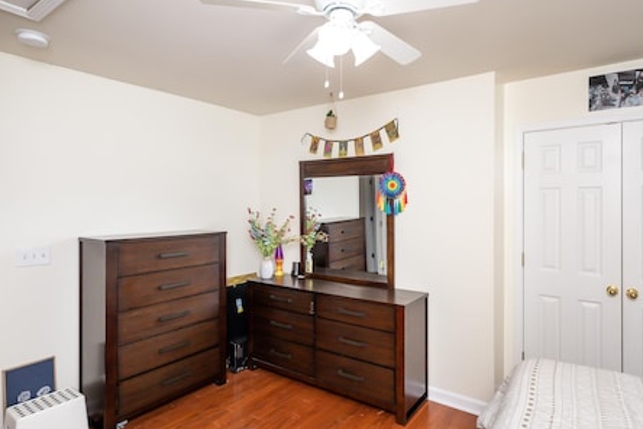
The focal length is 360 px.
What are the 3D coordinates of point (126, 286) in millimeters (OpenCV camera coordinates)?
(-1250, 467, 2513)

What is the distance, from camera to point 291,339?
3.06m

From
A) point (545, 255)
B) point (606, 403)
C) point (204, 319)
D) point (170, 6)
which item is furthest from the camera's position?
point (204, 319)

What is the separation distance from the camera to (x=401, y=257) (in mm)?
2885

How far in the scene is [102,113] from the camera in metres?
2.83

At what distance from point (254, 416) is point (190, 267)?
1164mm

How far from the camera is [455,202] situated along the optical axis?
2.60m

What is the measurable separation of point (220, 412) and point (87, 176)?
194cm

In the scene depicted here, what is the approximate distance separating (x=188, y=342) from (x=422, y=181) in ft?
7.11

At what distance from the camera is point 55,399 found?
7.91 ft

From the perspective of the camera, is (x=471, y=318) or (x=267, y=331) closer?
(x=471, y=318)

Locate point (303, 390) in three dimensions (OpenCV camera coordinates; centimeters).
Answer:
(-12, 140, 292)

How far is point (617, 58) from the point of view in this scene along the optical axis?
209 centimetres

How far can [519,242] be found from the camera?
2583mm

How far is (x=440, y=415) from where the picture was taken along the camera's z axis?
2.51 meters

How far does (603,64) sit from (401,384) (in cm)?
253

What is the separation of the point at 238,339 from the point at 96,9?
261 cm

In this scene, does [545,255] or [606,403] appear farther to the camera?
[545,255]

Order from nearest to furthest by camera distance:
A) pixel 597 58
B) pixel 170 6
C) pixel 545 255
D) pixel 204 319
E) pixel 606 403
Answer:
pixel 606 403, pixel 170 6, pixel 597 58, pixel 545 255, pixel 204 319

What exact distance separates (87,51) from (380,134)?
2.03 meters

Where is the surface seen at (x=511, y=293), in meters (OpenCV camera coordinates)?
(1.48, 0.61, 2.63)

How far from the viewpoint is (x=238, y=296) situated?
3379 mm

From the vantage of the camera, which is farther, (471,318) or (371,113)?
(371,113)
